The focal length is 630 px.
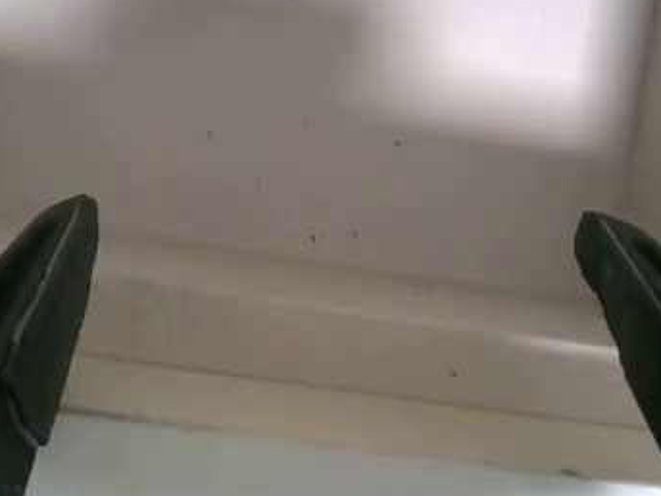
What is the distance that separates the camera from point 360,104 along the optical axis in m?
0.270

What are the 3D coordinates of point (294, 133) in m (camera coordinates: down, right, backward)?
(-0.049, -0.016, -0.269)

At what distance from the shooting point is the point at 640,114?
27.6 centimetres

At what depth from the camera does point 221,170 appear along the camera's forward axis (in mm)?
268

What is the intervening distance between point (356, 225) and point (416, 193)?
30mm

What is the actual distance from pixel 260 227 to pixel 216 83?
0.064 meters

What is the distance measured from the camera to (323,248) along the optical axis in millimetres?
276

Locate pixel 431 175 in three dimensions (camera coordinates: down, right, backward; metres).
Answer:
(-0.031, 0.044, -0.277)

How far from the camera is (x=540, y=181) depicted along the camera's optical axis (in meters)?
0.282

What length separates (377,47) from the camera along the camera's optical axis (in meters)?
0.267

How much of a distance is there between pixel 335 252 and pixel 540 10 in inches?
5.35

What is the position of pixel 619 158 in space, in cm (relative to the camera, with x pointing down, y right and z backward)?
(-4.0, 12.7, -28.3)

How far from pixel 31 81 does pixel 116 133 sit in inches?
1.59

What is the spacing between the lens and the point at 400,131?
10.76 inches

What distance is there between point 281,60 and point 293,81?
10 mm

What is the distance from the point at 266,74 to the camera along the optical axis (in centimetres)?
26.4

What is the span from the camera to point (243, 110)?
26.5 cm

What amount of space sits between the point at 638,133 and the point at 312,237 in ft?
0.487
